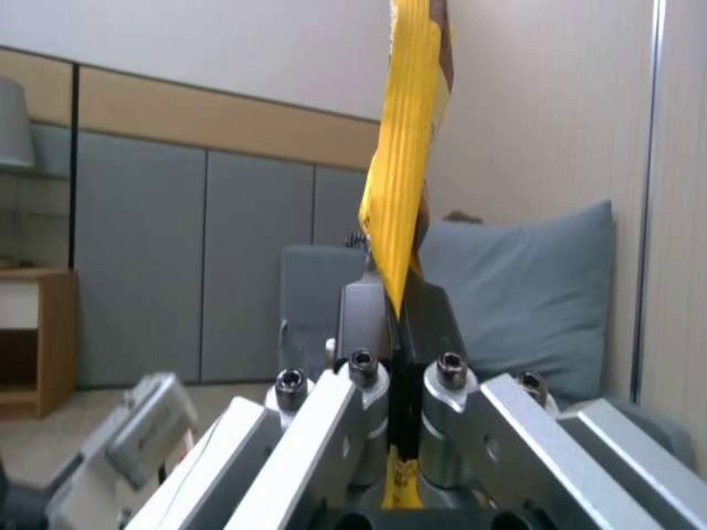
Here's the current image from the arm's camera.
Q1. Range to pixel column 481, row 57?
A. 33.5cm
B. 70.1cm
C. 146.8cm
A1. C

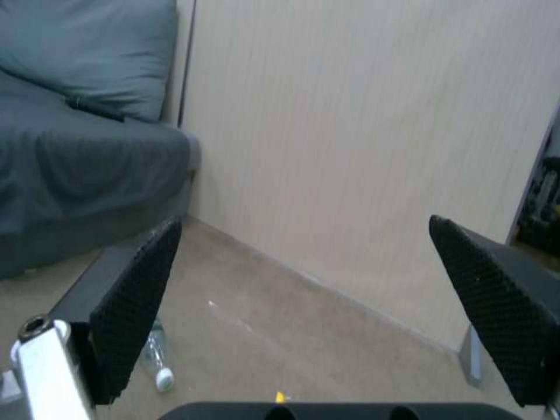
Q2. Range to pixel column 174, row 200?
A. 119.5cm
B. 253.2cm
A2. A

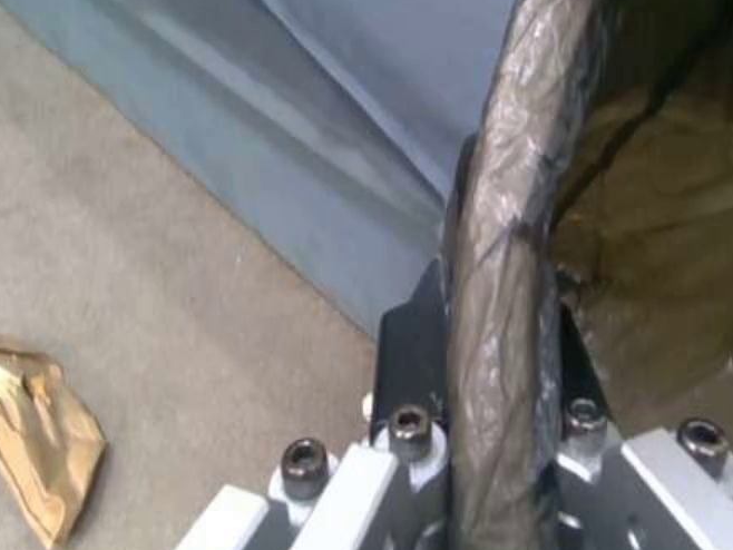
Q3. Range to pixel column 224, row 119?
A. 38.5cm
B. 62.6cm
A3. B

